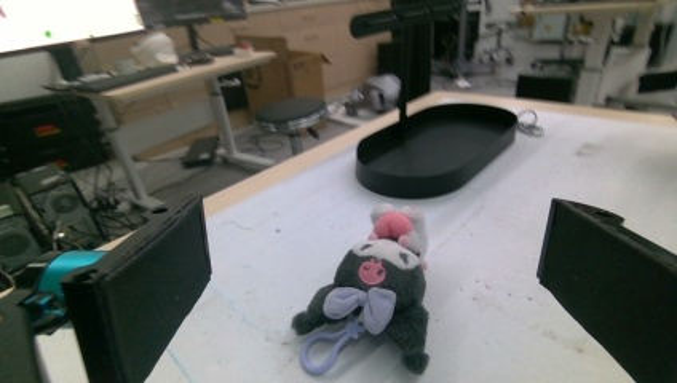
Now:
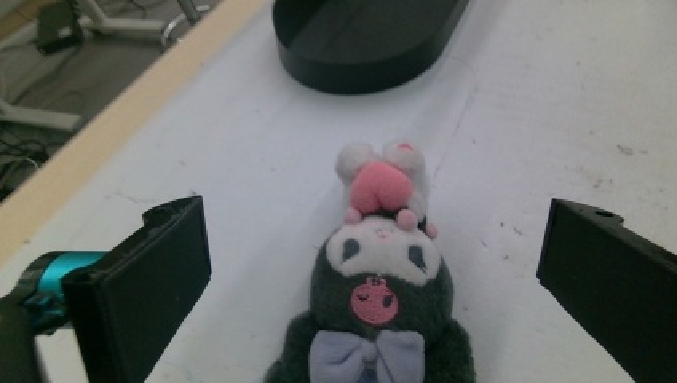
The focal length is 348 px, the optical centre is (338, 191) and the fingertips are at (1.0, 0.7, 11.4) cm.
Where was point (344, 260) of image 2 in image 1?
[361, 250]
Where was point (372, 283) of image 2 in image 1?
[374, 262]
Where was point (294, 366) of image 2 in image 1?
[315, 308]
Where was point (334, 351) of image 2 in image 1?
[342, 293]
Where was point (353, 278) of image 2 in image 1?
[363, 257]
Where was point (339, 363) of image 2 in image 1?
[343, 298]
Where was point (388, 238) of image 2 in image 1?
[389, 245]
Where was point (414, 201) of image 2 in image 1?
[412, 236]
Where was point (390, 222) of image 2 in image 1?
[394, 242]
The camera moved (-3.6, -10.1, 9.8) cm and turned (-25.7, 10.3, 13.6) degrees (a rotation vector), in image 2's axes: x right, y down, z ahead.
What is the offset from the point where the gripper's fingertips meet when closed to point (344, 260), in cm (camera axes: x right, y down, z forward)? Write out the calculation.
Match in image 1: (361, 250)
Lens distortion: small
Without the rotation = (361, 250) rotated by (25.7, -10.3, -13.6) degrees = (292, 92)
Parallax in y = 92 - 260 = -168 px
Pixels from centre = 92 - 191 = -99 px
Depth = (focal length * move down - pixels from centre * move ahead) / parallax = (348 * (-10.1) - (-99) * 9.8) / (-168) = (-3514.8 - (-970.2)) / (-168) = -2544.6 / (-168) = 15.1 cm
Right of the camera = (x - centre x) * depth / focal length = (344 - 338) * 15.1 / 348 = 0.3 cm
Down from the camera = (y - centre y) * depth / focal length = (260 - 191) * 15.1 / 348 = 3.0 cm
Offset = (right, down, depth) - fingertips = (0.3, 3.0, 15.1) - (1.0, 0.7, 11.4) = (-0.7, 2.3, 3.7) cm
Would the fingertips close on that exact spot? no
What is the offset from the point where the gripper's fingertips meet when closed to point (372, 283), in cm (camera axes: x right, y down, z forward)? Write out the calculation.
Match in image 1: (374, 262)
Lens distortion: small
Without the rotation = (374, 262) rotated by (25.7, -10.3, -13.6) degrees = (308, 101)
Parallax in y = 101 - 283 = -182 px
Pixels from centre = 101 - 191 = -90 px
Depth = (focal length * move down - pixels from centre * move ahead) / parallax = (348 * (-10.1) - (-90) * 9.8) / (-182) = (-3514.8 - (-882)) / (-182) = -2632.8 / (-182) = 14.5 cm
Right of the camera = (x - centre x) * depth / focal length = (372 - 338) * 14.5 / 348 = 1.4 cm
Down from the camera = (y - centre y) * depth / focal length = (283 - 191) * 14.5 / 348 = 3.8 cm
Offset = (right, down, depth) - fingertips = (1.4, 3.8, 14.5) - (1.0, 0.7, 11.4) = (0.4, 3.1, 3.1) cm
Would the fingertips close on that exact spot? no
